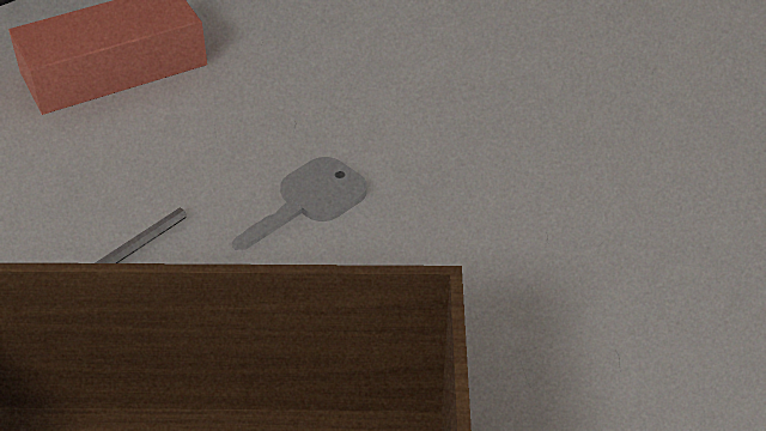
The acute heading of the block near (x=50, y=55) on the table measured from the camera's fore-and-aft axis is 62°.
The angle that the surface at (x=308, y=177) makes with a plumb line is 90°.
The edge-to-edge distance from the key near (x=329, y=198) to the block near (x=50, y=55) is 8 cm.
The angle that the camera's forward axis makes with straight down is 46°.
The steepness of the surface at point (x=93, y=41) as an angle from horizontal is 0°.
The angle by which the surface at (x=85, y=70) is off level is 90°.
